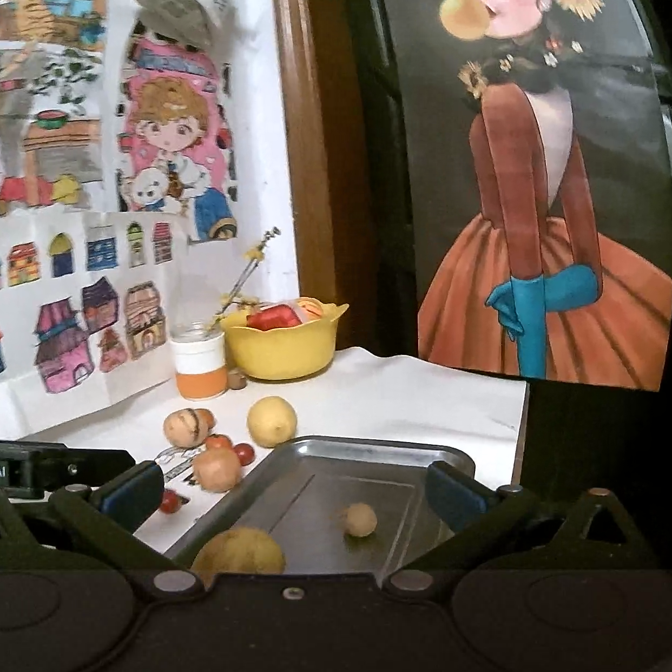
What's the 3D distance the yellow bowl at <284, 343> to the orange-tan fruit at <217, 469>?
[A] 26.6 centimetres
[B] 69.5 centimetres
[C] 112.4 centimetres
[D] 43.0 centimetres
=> A
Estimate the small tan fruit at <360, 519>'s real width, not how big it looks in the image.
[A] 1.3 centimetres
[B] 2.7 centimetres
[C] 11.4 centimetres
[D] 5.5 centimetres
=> B
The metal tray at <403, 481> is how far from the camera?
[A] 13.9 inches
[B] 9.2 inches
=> A
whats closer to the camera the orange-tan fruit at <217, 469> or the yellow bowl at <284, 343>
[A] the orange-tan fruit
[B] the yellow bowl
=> A
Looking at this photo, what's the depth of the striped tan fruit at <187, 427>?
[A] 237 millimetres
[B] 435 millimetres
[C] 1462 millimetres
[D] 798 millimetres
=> B
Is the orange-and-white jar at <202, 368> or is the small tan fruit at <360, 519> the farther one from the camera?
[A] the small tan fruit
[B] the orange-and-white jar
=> B
